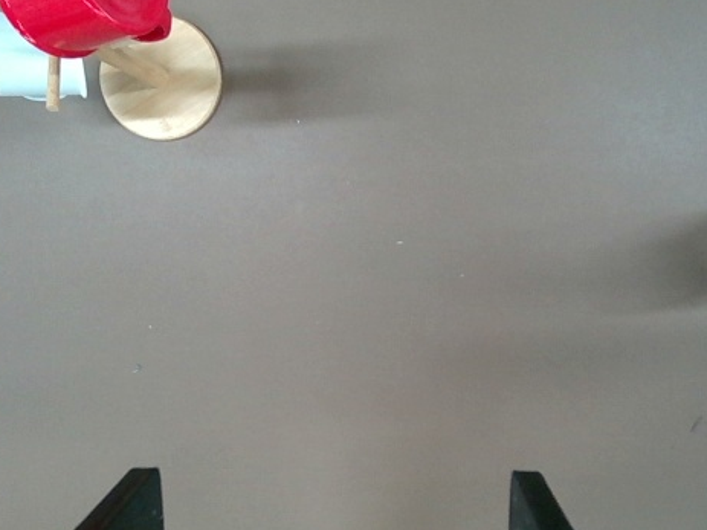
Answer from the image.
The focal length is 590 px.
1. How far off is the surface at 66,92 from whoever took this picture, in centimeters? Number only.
52.2
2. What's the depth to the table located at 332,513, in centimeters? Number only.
67.1
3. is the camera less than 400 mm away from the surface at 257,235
No
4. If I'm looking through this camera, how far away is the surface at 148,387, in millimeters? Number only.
666
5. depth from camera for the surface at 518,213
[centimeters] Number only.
62.0
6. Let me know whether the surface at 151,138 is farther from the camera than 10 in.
Yes
